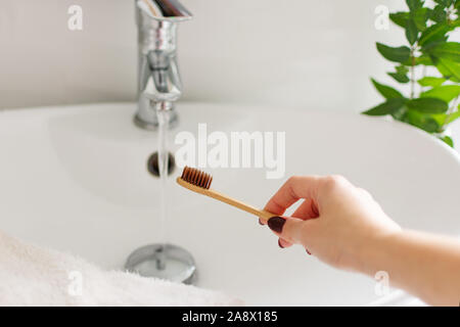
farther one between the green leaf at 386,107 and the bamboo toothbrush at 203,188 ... The green leaf
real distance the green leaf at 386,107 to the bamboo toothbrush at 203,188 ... 34.4 centimeters
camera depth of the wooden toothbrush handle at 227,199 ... 72.4 centimeters
